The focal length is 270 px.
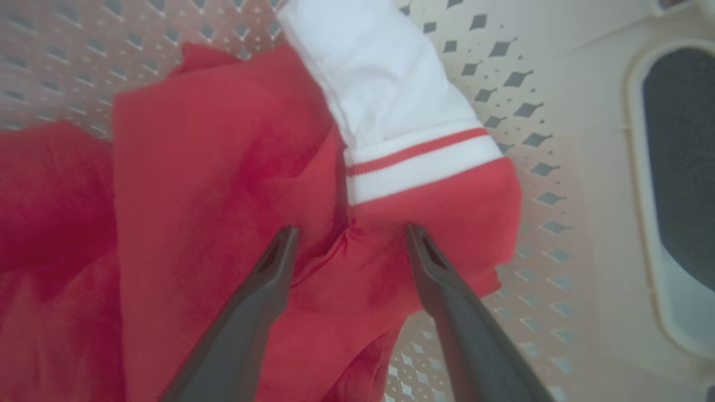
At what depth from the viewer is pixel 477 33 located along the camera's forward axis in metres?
0.102

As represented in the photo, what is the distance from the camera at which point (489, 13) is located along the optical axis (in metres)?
0.096

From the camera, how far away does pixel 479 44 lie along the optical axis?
10.4cm

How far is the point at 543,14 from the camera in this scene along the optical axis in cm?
8.7

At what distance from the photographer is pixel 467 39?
105 mm

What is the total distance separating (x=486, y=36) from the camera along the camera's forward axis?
0.100 m
